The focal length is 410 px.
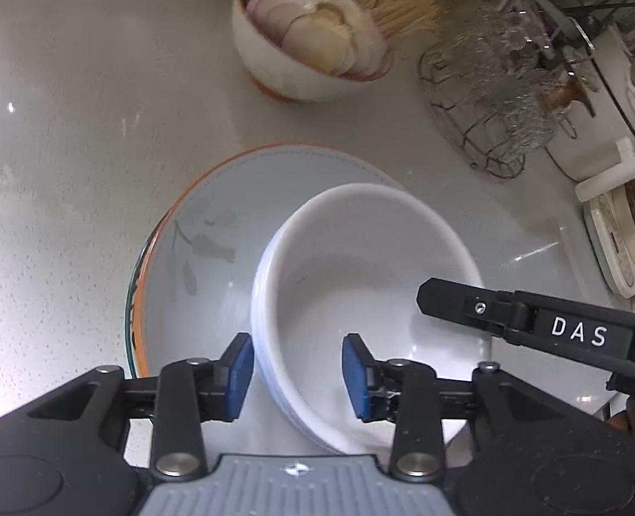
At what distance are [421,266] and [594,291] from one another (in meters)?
0.412

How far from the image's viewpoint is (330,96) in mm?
248

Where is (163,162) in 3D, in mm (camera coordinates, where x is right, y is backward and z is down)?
(-91, -227, -57)

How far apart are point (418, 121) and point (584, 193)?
27.9 cm

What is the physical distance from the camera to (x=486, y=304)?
0.159 m

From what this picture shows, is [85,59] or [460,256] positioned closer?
[460,256]

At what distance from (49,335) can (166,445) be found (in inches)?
5.81

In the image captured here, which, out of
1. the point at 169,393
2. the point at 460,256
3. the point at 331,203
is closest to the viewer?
the point at 169,393

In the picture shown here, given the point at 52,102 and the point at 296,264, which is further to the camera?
the point at 52,102

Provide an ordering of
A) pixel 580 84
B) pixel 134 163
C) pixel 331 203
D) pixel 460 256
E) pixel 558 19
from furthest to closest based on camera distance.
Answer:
pixel 558 19, pixel 580 84, pixel 134 163, pixel 460 256, pixel 331 203

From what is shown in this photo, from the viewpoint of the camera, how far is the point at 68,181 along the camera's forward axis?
7.64 inches

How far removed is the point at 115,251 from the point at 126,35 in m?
0.162

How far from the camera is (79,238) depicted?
190mm

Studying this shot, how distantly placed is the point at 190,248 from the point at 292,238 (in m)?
0.058

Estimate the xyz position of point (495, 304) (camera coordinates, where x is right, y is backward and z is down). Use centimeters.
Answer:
(7.1, -15.1, 1.9)

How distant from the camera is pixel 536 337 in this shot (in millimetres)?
128

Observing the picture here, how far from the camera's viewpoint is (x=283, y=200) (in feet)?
0.713

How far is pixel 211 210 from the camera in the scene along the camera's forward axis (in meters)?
0.187

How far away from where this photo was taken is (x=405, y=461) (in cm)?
6.2

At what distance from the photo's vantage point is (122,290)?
7.67 inches

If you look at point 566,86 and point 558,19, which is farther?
point 558,19

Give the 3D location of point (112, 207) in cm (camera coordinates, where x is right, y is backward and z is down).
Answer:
(-11.2, -20.4, -2.7)

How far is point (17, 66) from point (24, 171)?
0.084 metres
